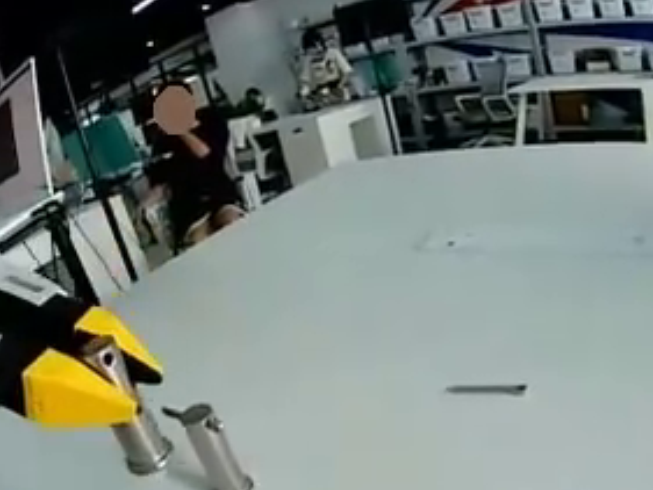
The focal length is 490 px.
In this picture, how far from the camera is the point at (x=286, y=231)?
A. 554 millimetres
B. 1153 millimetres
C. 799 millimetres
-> C
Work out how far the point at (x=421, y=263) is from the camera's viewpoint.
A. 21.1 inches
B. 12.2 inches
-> A
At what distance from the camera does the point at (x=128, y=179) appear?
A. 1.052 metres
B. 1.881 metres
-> B
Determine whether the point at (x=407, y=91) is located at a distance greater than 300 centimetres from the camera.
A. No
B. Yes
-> B
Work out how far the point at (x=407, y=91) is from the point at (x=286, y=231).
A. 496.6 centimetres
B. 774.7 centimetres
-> A
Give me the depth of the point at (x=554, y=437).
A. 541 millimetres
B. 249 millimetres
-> B
